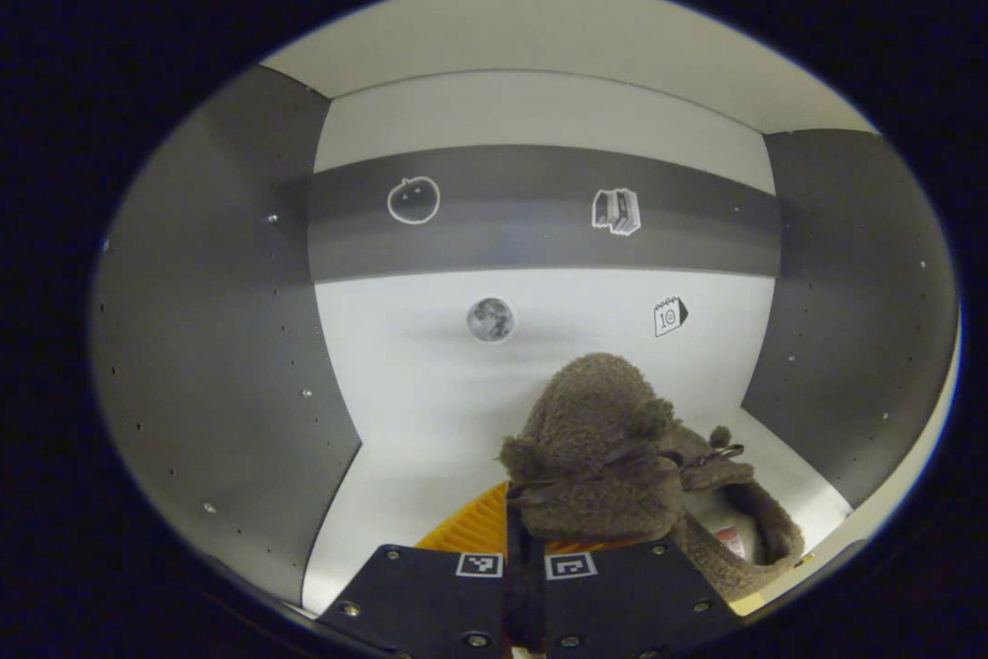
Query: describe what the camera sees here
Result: A wrist-camera view of a gripper at a pair of fuzzy brown slippers inside a grey and white compartment with four stickers on its back wall.
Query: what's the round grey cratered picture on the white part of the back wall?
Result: A moon sticker
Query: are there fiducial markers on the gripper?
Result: Yes, there's a black-and-white marker on each jaw.
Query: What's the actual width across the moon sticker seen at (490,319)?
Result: Around 0.039 metres
